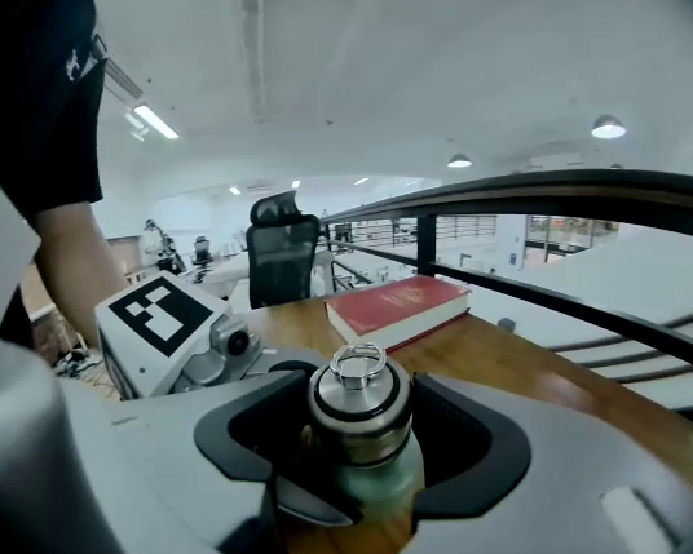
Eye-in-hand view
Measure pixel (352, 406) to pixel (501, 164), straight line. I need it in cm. roughly 635.8 cm
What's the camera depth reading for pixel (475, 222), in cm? roughly 479.6 cm
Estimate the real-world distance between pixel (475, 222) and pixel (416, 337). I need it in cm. roughly 596.5 cm
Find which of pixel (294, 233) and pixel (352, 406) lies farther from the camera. pixel (294, 233)
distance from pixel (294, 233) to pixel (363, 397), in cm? roughly 97.6 cm
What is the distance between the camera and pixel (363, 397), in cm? roughly 7.6 cm
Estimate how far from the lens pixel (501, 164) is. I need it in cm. roughly 385.7 cm
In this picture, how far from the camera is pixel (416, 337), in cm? roughly 30.6 cm
